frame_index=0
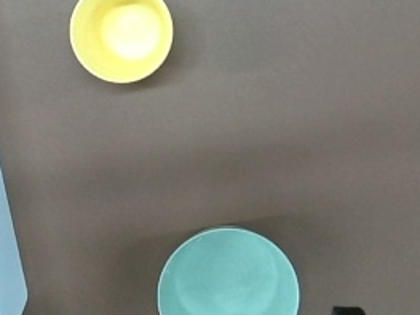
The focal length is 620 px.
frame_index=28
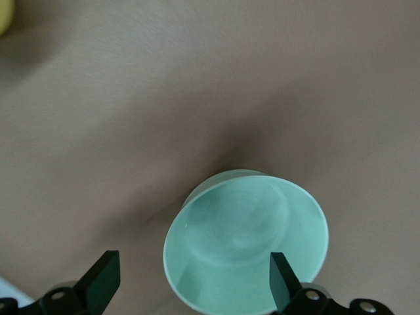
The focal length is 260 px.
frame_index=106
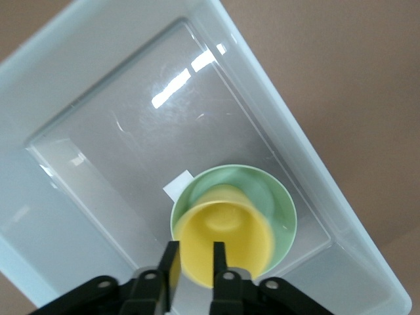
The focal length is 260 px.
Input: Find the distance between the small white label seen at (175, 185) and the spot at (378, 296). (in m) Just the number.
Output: 0.216
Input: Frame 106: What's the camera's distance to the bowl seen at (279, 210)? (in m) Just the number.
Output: 0.261
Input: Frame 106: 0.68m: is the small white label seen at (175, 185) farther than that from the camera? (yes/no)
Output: no
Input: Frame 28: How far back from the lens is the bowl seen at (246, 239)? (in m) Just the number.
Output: 0.220
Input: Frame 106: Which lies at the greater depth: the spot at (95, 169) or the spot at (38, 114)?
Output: spot at (95, 169)
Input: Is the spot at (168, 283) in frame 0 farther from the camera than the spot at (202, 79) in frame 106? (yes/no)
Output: yes
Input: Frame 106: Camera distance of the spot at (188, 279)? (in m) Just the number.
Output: 0.299
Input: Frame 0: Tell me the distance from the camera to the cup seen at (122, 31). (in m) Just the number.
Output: 0.516
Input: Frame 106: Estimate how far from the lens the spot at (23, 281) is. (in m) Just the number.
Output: 0.212
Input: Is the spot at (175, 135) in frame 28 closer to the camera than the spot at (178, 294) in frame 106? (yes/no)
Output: yes
